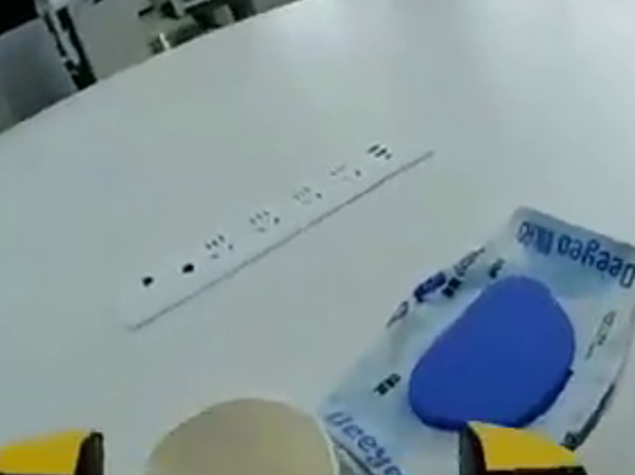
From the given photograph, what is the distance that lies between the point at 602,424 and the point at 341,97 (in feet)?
1.39

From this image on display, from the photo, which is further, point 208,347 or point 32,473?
point 208,347

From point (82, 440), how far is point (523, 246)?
278 mm

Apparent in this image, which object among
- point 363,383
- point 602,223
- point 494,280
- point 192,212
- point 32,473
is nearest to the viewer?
point 32,473

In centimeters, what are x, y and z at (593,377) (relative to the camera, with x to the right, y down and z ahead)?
(14.8, 7.4, 21.5)

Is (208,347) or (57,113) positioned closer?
(208,347)

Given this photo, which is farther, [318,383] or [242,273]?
[242,273]

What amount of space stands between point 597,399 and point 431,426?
89mm

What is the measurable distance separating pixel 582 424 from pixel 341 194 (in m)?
0.26

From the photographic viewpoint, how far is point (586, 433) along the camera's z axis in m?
0.20

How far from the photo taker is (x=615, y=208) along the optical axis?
31.8 cm

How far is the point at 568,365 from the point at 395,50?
19.75 inches

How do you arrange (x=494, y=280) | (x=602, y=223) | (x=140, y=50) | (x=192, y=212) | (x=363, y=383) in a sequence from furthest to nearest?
(x=140, y=50), (x=192, y=212), (x=602, y=223), (x=494, y=280), (x=363, y=383)

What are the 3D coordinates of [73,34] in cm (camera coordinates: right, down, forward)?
(-144.1, -121.1, 238.2)

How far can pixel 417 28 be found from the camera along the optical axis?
0.67 meters

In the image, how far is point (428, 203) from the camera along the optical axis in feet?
1.18

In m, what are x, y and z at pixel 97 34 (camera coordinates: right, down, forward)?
(-1.313, -1.228, 2.471)

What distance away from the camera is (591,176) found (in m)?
0.35

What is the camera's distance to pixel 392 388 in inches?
9.35

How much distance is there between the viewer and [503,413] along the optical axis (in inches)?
8.39

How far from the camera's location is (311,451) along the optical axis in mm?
171

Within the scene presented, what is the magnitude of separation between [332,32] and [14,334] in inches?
24.50

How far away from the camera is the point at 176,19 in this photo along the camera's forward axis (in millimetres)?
2861
